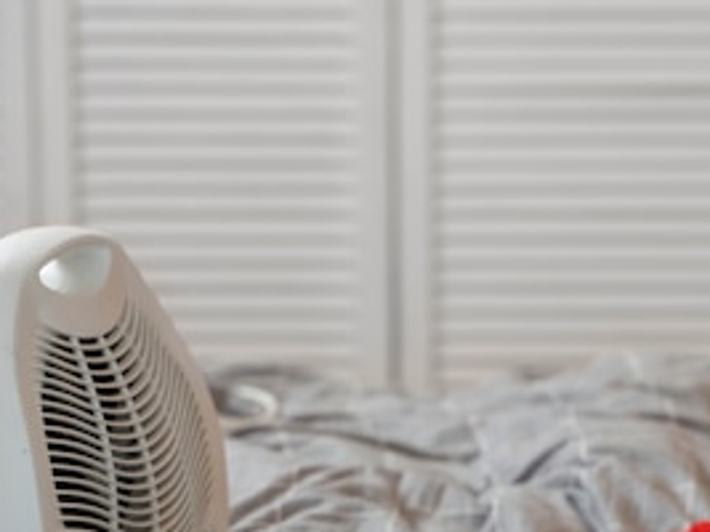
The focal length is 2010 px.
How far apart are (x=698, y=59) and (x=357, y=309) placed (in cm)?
55

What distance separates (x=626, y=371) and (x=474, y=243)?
706mm

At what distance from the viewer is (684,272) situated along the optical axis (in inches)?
104

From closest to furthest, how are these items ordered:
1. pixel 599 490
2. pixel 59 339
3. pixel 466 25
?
pixel 59 339, pixel 599 490, pixel 466 25

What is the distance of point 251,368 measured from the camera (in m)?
2.09

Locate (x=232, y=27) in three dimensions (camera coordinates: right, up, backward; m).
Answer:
(-0.16, 0.30, -2.62)

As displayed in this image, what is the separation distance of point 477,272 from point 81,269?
143cm

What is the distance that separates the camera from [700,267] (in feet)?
8.64

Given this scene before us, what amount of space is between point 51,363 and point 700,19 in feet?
5.14

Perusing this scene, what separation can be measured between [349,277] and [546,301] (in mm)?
261

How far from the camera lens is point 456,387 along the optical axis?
2670 millimetres

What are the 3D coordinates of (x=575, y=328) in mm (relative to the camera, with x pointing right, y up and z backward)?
(291, -82, -2644)

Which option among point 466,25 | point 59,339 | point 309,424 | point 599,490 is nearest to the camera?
point 59,339

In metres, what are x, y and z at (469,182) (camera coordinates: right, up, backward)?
(0.15, 0.11, -2.63)

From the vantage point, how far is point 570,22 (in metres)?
2.60

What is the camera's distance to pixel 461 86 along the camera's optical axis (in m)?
2.61

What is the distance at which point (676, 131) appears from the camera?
2617 mm

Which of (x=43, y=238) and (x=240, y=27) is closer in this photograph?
(x=43, y=238)

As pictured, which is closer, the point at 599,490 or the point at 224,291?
the point at 599,490

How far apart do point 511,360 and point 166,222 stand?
1.60ft

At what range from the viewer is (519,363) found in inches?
104

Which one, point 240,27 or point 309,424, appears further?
point 240,27

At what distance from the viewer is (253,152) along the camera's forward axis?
2.64m
